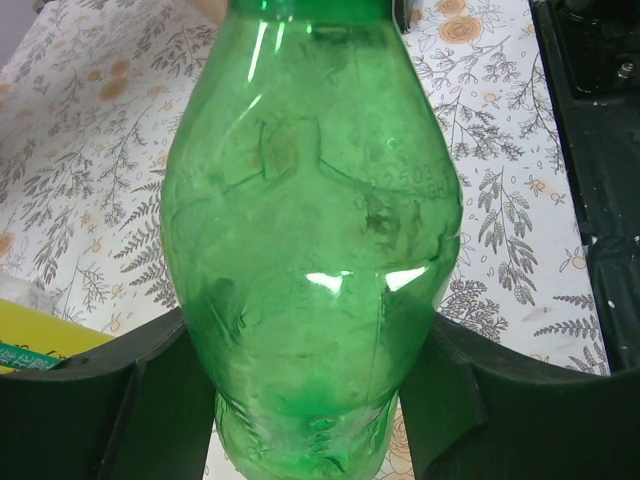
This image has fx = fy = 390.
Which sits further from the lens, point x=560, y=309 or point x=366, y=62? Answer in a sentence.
Given point x=366, y=62 and point x=560, y=309, the farther one from the lens is point x=560, y=309.
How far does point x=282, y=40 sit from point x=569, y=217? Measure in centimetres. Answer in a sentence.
The direct distance between point x=569, y=217 and point x=282, y=40 works out to 27.6 cm.
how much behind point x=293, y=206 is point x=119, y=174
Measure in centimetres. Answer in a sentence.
The depth offset of point x=119, y=174 relative to point x=293, y=206 is 34.1 cm.
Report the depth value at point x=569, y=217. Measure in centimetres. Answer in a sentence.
Seen from the camera, point x=569, y=217 lies at a depth of 26.9 cm.
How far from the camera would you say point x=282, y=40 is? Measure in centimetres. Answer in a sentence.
The range from the camera to point x=282, y=40 is 6.4 cm.
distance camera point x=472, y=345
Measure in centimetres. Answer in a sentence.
The depth of point x=472, y=345 is 8.7 cm.
